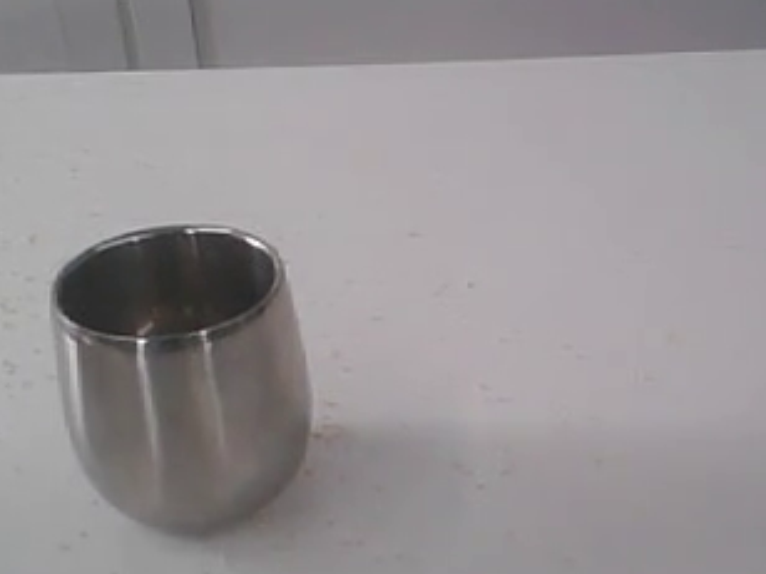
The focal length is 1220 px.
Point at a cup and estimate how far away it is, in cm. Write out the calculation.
Location: (182, 388)
Endpoints: (159, 226), (207, 533)
Size in the image = √((207 − 159)² + (533 − 226)²) = 311 px
True size ≈ 9.9 cm
Depth = focal length × true size ÷ size in the image = 1220 × 9.9 ÷ 311 = 38.8 cm
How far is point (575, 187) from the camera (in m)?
0.569
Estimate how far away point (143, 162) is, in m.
0.622
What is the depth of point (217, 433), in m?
0.365
